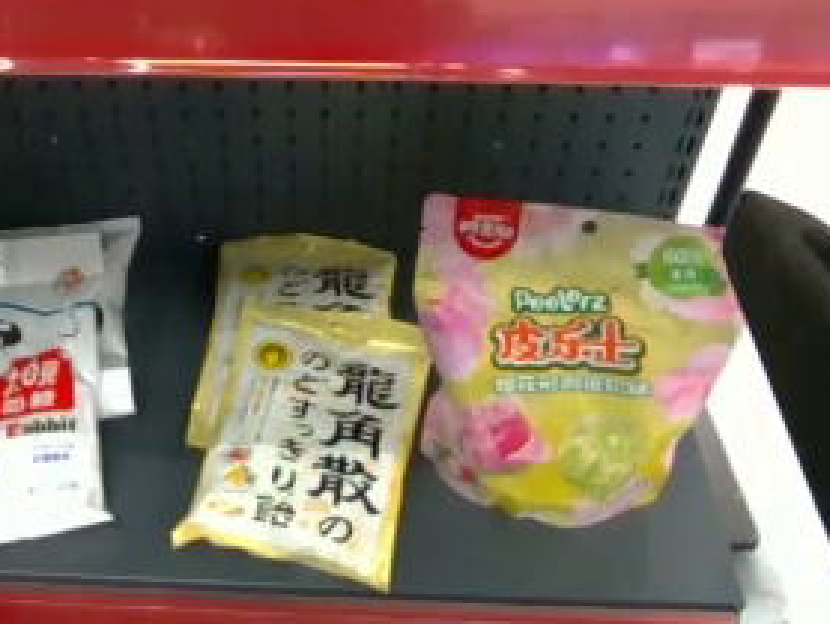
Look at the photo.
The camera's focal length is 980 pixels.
what depth is the green-pink bag at
(Unit: centimeters) Reply in plain English. Its depth is about 54.5 cm.
what depth is the white packet at (19, 425) at
(Unit: centimeters) Reply in plain English. Its depth is about 62.3 cm.
what depth is the yellow packet at (317, 440) at
(Unit: centimeters) Reply in plain English. Its depth is about 62.4 cm.
Estimate the yellow packet at (317, 440)'s real width, not how big it looks in the image. (Unit: centimeters) Reply in plain English. 12.2 cm or so.
Does the width of the green-pink bag exceed 10 cm? Return a boolean. True
